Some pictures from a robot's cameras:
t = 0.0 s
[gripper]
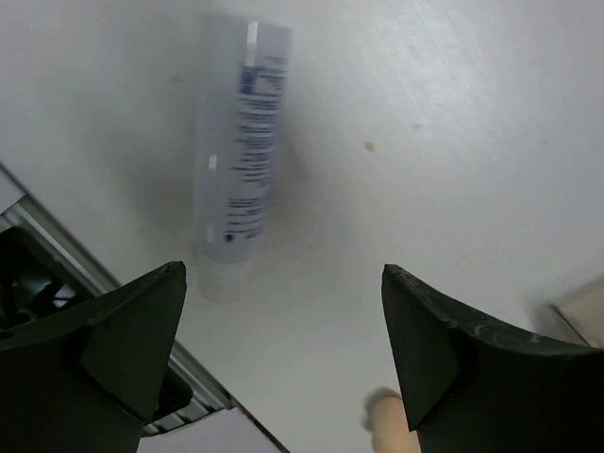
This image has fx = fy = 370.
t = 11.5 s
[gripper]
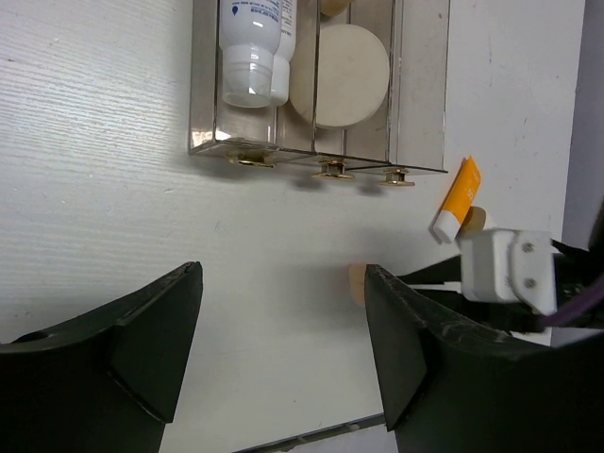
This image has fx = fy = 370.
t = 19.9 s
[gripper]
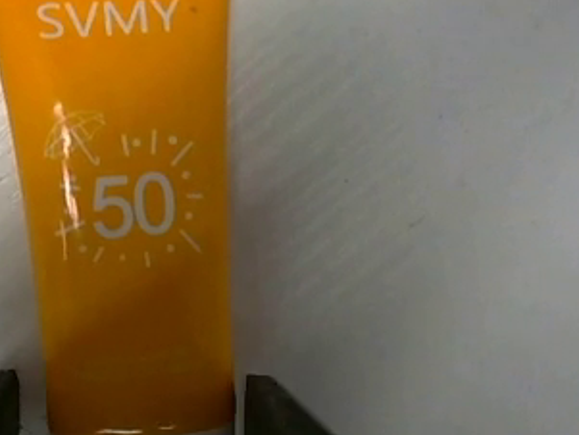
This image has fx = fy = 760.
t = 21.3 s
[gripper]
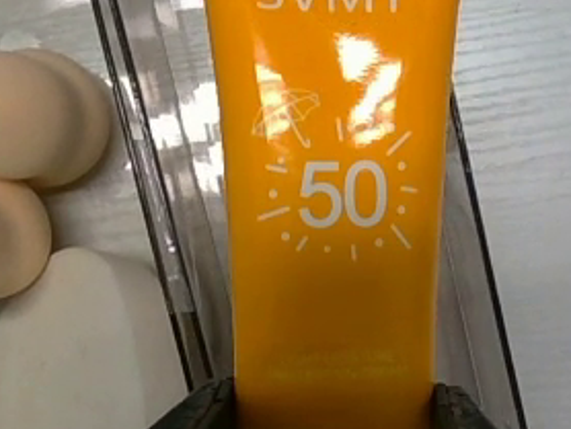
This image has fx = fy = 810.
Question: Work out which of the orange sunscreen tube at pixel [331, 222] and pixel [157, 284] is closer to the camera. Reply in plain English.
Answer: It looks like the orange sunscreen tube at pixel [331, 222] is nearer.

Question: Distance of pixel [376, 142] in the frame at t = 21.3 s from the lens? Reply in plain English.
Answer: Close to 12.4 cm.

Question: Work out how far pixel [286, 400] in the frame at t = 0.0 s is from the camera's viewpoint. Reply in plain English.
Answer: About 32.3 cm from the camera.

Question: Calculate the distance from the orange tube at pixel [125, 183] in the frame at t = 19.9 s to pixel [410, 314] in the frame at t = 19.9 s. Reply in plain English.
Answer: Best guess: 6.8 cm.

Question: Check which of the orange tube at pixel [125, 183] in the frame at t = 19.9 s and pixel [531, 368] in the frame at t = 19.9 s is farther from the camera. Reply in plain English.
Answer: Pixel [531, 368] in the frame at t = 19.9 s is further.

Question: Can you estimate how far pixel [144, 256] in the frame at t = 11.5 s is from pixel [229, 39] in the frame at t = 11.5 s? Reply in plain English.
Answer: 16.5 cm or so.

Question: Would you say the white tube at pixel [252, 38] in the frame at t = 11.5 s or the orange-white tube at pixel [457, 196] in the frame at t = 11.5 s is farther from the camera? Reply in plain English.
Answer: The more distant is the orange-white tube.

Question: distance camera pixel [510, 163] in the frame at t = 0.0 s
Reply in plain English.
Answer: Estimated at 22.5 cm.

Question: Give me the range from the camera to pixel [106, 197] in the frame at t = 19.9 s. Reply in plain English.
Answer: Somewhere near 12.4 cm.

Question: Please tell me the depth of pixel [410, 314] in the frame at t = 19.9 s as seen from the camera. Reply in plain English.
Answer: The depth is 16.1 cm.

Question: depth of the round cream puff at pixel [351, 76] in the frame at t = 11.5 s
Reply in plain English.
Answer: About 31.4 cm from the camera.

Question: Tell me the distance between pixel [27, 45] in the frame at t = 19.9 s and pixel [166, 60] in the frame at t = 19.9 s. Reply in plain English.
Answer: Estimated: 2.3 cm.

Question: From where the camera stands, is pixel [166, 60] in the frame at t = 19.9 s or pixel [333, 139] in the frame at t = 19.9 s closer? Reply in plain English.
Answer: Should be pixel [166, 60] in the frame at t = 19.9 s.

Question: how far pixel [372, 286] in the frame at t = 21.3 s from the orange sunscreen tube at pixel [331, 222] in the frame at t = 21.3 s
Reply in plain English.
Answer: 1.2 cm

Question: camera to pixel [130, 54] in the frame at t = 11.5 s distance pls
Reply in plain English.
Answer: Around 26.5 cm.

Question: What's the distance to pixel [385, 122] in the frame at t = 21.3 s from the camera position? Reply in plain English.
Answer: Pixel [385, 122] in the frame at t = 21.3 s sits about 12.4 cm away.

